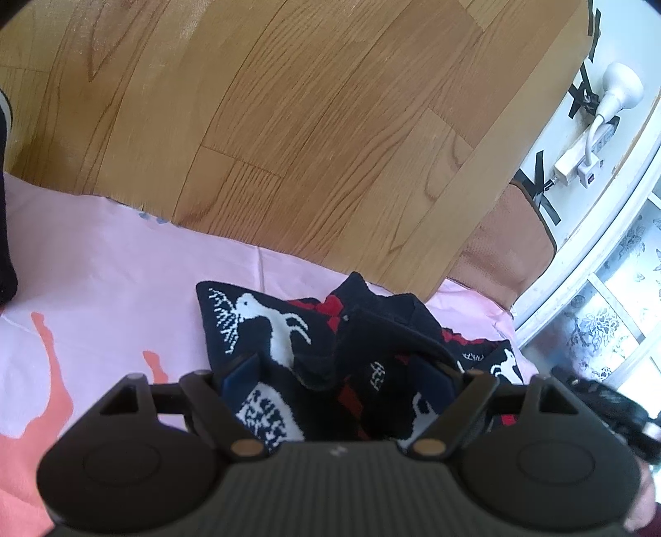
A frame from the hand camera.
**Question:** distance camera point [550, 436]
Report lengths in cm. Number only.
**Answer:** 5

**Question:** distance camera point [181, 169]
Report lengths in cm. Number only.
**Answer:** 23

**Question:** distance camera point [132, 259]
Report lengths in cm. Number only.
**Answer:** 19

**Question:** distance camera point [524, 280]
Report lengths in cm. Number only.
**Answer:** 55

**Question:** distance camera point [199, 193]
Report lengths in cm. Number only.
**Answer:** 25

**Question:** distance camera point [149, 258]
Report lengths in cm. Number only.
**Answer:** 20

